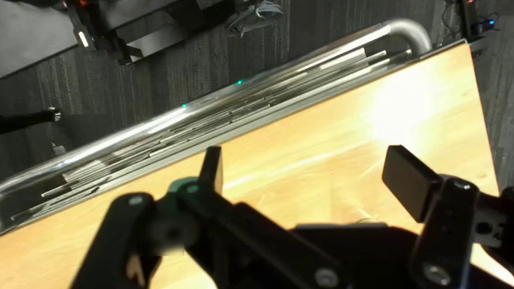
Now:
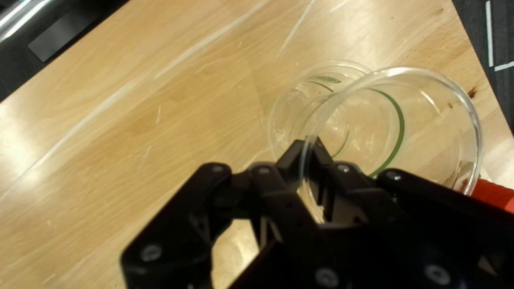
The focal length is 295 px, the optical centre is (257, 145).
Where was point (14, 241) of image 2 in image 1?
hidden
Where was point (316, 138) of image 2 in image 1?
moved
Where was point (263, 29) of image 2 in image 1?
[352, 160]
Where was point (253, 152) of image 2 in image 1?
hidden
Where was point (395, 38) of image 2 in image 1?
hidden
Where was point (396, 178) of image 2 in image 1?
on the gripper
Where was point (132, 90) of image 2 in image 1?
[249, 180]
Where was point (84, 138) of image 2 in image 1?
hidden
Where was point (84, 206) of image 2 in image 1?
hidden
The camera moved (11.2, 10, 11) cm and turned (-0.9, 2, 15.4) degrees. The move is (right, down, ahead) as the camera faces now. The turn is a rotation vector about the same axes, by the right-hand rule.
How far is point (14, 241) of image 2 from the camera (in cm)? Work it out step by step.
Match in image 1: hidden, so can't triangulate
Depth ≈ 30.5 cm
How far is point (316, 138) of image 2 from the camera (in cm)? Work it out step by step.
Match in image 1: it moved, so can't triangulate
Depth ≈ 15.6 cm
